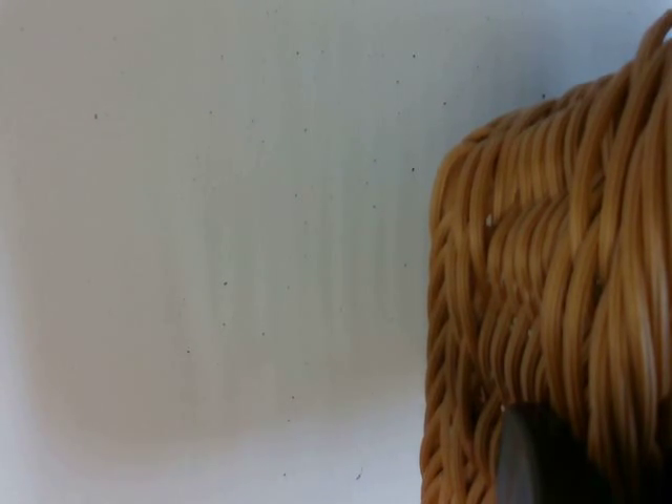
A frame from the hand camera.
Okay, pixel (80, 267) versus pixel (348, 117): which one's closer to the camera?

Pixel (80, 267) is the nearer one.

Checking: how far is pixel (118, 293) from my camera right now?

Its depth is about 21.1 cm.

what depth is pixel (210, 33) at

I'd estimate 21.4 cm.

Is pixel (111, 27) further back in the scene than pixel (208, 462)?

no

Please report the distance between the lens and pixel (644, 350).

Depth: 9.6 cm.

Please estimate how far pixel (208, 462) lies from pixel (210, 33).

Around 15.0 cm.

How far is pixel (348, 117) away from pixel (118, 293)?

The distance is about 10.6 cm.

